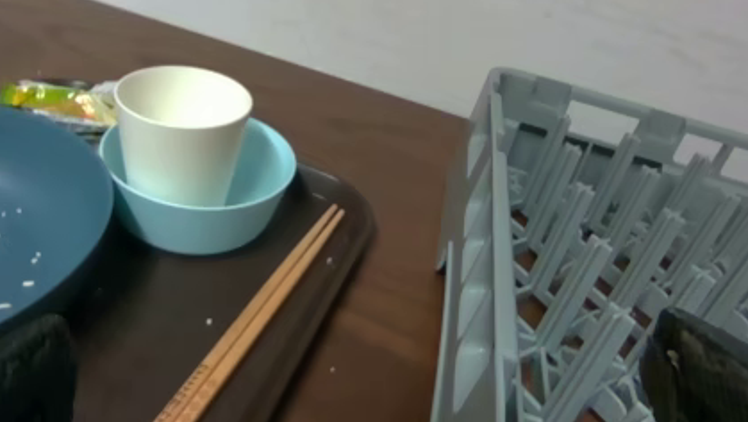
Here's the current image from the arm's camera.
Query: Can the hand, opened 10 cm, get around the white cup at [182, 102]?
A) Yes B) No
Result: A) Yes
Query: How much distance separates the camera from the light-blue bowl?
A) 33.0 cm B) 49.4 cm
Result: A) 33.0 cm
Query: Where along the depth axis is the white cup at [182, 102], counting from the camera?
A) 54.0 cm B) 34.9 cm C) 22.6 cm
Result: B) 34.9 cm
